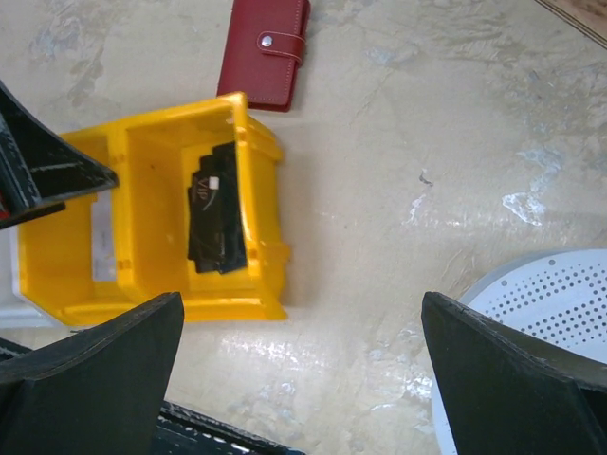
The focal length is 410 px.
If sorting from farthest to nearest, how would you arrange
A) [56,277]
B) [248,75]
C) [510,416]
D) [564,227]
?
[56,277] > [248,75] > [564,227] > [510,416]

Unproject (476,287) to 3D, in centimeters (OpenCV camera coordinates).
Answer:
(13.4, 4.7, 31.7)

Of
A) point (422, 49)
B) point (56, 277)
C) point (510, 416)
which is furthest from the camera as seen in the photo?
point (56, 277)

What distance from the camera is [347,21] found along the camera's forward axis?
1.201ft

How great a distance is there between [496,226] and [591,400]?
0.926 ft

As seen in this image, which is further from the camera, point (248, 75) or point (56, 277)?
point (56, 277)

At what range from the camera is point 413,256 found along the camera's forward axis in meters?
0.340

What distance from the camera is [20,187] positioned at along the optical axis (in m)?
0.263

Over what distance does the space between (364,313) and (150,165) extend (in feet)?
0.751

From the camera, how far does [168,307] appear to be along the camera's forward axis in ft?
0.430

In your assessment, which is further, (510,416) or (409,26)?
(409,26)

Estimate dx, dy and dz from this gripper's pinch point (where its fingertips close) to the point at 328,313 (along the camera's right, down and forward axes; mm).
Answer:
(23, 47, 213)

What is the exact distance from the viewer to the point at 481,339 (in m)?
0.098

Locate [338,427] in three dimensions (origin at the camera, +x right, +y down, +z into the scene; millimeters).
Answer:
(30, 174, 354)

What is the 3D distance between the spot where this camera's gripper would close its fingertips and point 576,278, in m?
0.191

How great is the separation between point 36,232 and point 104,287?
0.088 m

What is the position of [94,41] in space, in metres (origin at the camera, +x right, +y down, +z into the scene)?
(-0.235, -0.209, 0.462)

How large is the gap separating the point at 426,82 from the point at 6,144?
0.310 metres

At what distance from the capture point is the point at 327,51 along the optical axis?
1.218 feet

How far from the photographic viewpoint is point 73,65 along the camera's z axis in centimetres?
47.0

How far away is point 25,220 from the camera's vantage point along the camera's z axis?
34.7 centimetres

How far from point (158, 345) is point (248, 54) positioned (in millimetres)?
318

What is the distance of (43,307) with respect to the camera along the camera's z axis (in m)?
0.392

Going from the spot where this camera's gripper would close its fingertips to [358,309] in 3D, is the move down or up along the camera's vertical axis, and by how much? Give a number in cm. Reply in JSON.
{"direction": "down", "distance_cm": 4.2}

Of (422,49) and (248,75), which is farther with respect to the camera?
(248,75)

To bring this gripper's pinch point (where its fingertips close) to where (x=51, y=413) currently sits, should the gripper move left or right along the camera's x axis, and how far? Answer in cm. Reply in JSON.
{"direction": "left", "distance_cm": 4.3}

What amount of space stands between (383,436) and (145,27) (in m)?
0.466
